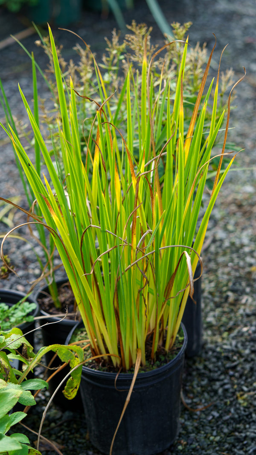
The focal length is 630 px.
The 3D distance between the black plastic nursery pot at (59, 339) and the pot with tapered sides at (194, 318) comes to thirty centimetres.
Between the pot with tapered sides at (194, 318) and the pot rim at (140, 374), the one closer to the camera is the pot rim.
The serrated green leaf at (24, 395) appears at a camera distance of ninety-six centimetres.
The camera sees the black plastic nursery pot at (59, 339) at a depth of one hundred twenty-nine centimetres.
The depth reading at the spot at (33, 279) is one hundred sixty-nine centimetres.
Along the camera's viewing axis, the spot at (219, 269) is one hundred seventy centimetres out.
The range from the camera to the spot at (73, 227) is one hundred four centimetres.
